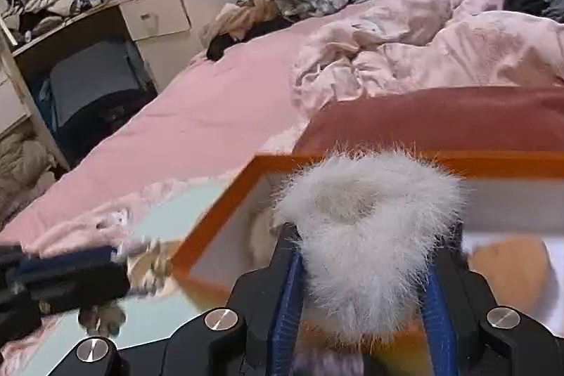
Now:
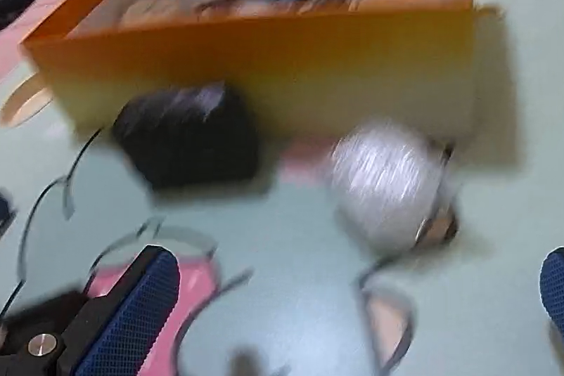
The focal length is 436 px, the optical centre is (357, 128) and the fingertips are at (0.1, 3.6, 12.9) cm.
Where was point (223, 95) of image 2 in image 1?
[363, 366]
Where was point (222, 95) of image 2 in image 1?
[363, 366]
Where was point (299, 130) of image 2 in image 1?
out of view
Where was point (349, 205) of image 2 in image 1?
out of view
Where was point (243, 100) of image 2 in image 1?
[377, 354]
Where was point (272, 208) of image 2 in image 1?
out of view
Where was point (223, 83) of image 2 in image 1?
[364, 354]
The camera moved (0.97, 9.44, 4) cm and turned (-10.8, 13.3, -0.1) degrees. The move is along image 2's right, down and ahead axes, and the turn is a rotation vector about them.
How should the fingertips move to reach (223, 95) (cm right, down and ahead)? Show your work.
Same point in image 1: (363, 366)
Lens distortion: too large to triangulate
Depth by eye ≈ 16.7 cm
Right of the camera ≈ -5.3 cm
Down from the camera ≈ -1.3 cm
From the fingertips = (right, down, depth) - fingertips = (-5.3, -1.3, 16.7) - (0.1, 3.6, 12.9) = (-5.4, -4.9, 3.8) cm
Between the fingers? no
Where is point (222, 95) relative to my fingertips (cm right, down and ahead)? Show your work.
Same point in image 1: (363, 366)
Lens distortion: too large to triangulate
Depth by eye ≈ 16.7 cm
Right of the camera = (x - centre x) * depth / focal length = (222 - 357) * 16.7 / 436 = -5.2 cm
Down from the camera = (y - centre y) * depth / focal length = (95 - 128) * 16.7 / 436 = -1.3 cm
From the fingertips = (right, down, depth) - fingertips = (-5.2, -1.3, 16.7) - (0.1, 3.6, 12.9) = (-5.3, -4.9, 3.8) cm
Between the fingers? no
